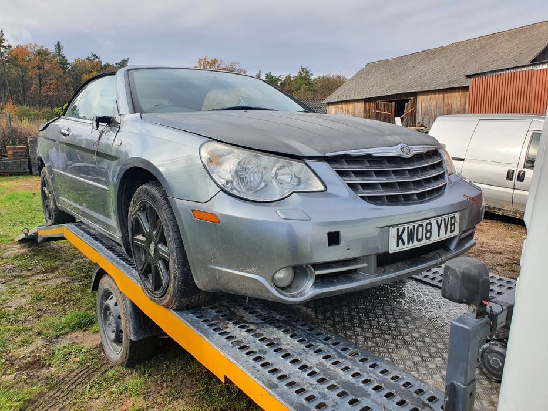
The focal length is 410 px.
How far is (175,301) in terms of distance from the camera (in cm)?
204

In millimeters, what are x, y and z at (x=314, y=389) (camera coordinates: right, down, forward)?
(149, 677, 1494)

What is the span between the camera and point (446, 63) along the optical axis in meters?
26.0

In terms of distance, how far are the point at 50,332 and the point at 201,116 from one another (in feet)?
7.19

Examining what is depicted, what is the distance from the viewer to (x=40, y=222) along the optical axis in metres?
6.95

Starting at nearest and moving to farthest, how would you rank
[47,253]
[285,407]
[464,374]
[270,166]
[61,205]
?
[464,374]
[285,407]
[270,166]
[61,205]
[47,253]

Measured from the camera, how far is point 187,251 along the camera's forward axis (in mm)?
1916

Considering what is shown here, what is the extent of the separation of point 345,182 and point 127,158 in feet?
4.23

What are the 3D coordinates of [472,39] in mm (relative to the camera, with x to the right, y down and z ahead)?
(13122, -10967, 26844)

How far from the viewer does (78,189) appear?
3.24 meters

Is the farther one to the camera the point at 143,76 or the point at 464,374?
the point at 143,76

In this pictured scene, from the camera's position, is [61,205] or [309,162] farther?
[61,205]

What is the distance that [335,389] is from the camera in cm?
149

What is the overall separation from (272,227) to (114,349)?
175cm

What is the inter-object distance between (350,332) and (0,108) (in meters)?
54.7

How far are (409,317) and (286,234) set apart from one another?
95cm

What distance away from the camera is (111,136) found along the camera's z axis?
2.61 metres

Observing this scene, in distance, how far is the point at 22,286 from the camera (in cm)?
414

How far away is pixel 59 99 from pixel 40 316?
60.6 meters

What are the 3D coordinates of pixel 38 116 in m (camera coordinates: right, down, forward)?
(-17.38, -6.57, 29.97)

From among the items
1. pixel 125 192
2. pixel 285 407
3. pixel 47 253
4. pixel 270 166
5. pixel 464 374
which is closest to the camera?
pixel 464 374

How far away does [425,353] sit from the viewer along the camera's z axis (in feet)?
5.93

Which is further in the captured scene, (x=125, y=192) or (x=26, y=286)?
(x=26, y=286)
